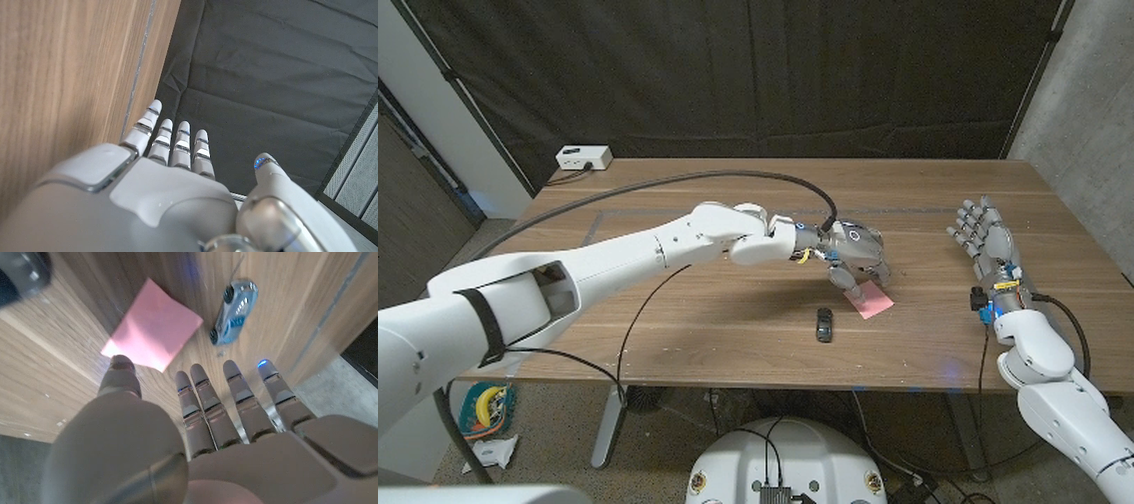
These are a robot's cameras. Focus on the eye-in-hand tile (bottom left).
the silver-blue toy car at (x=231, y=309) how wide

3.1 centimetres

Tell me the distance between the sticky note at (x=153, y=328) and the silver-blue toy car at (x=231, y=309).

8.0 centimetres

Tell me the distance between the camera and the sticky note at (x=153, y=328).

17.5 centimetres

The silver-blue toy car at (x=231, y=309) — depth?

18.4 centimetres

